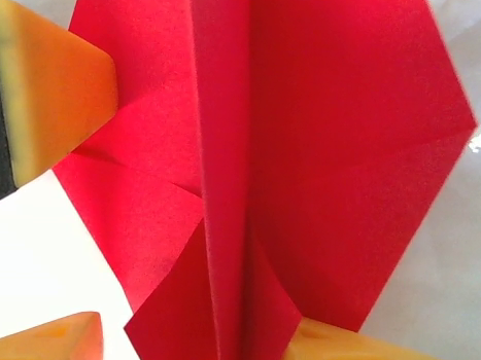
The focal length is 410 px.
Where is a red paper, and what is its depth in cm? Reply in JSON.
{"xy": [291, 97], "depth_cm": 9.3}
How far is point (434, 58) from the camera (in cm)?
8.2
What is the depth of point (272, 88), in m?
0.09
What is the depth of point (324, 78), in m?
0.09
